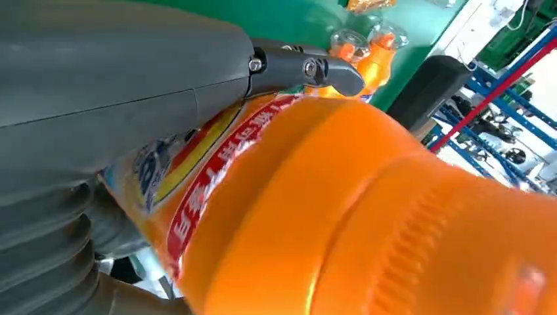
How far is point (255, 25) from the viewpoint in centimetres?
31.3

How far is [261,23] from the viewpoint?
1.034 feet

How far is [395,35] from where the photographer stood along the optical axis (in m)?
0.459

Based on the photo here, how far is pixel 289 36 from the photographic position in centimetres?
35.5

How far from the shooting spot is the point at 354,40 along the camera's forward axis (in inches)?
16.36

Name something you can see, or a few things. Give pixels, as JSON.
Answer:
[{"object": "bottle", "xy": [329, 210]}]
